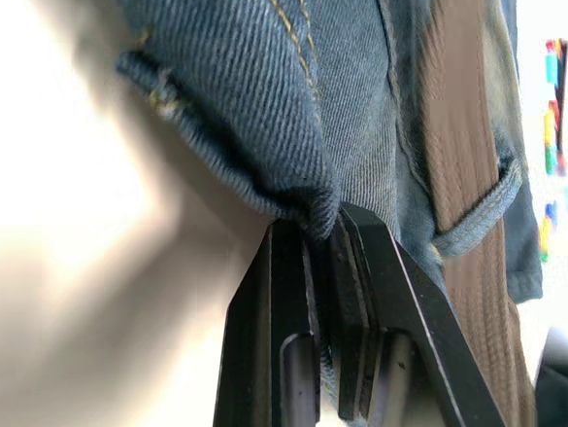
Looking at point (42, 336) and point (471, 218), the camera sits closer to point (42, 336).
From the viewpoint of this photo, point (356, 222) is 75 millimetres away.
Between point (379, 261) and point (197, 262), the one more in the foreground is point (379, 261).
Looking through the camera, point (482, 230) is about 154 millimetres away.
Point (456, 130) has a depth from the camera of 141 millimetres.
The direct distance between point (356, 222) and point (42, 336) works out to 62 millimetres.
